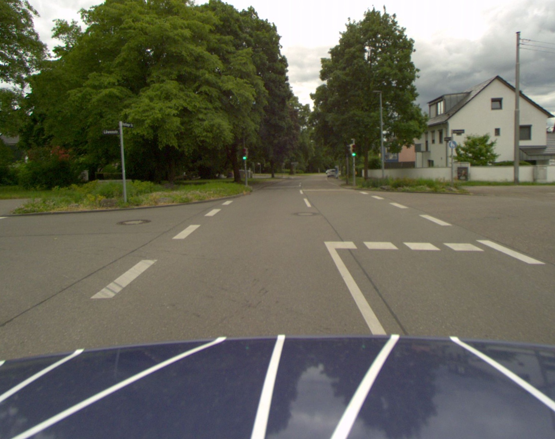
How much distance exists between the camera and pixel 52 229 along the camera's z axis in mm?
9128

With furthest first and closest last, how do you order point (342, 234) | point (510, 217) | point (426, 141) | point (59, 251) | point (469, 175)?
point (426, 141) → point (469, 175) → point (510, 217) → point (342, 234) → point (59, 251)

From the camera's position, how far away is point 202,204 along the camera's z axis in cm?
1378

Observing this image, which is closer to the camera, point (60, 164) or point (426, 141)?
point (60, 164)

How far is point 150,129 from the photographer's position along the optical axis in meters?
17.6

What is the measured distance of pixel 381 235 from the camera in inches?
310

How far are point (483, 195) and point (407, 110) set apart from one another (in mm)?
10487

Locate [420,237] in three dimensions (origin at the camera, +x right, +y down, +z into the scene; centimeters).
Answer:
(323, 38, 768)

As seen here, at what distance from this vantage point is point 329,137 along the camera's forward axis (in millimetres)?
41778

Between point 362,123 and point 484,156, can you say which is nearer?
point 484,156

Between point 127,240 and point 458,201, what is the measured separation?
12419 millimetres

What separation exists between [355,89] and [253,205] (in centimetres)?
1527

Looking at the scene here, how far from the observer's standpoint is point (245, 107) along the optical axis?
21.1 m

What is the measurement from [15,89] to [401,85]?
23347 millimetres

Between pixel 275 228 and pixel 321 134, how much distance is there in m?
34.7

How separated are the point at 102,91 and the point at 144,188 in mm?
6894

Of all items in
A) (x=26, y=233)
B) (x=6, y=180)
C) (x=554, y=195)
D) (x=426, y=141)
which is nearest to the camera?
(x=26, y=233)

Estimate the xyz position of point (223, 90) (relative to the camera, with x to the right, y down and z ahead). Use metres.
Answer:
(-3.66, -8.73, 21.89)

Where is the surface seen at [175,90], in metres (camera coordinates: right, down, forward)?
(-6.00, -7.57, 19.07)

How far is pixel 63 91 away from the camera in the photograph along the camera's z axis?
840 inches

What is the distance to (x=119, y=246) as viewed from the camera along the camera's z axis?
711 centimetres

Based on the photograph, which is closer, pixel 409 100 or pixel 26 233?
pixel 26 233

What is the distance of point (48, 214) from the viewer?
1078cm
